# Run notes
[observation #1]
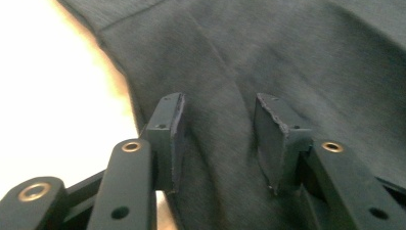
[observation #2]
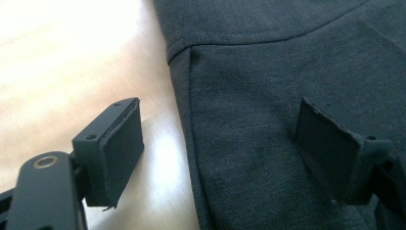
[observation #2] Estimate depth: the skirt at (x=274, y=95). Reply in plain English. Close to 6.3 inches.
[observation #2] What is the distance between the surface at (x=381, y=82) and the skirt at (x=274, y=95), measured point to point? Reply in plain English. I get 3.6 inches.
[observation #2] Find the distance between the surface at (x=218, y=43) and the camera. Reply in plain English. About 6.7 inches.
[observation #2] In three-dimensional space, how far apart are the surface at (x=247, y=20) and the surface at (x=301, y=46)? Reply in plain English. Best guess: 1.9 inches.
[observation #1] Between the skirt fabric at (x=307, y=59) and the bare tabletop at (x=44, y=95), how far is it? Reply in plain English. Looks like 6.0 inches.
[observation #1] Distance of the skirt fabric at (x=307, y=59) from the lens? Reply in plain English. 5.1 inches, roughly.
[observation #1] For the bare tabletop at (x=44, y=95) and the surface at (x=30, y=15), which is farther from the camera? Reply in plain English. I think the surface at (x=30, y=15).
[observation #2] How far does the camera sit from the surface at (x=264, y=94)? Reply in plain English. 6.3 inches from the camera.
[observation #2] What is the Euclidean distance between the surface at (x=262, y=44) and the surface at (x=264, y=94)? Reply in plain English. I get 1.7 inches.
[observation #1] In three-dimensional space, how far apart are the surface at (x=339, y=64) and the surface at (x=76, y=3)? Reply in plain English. Around 6.4 inches.
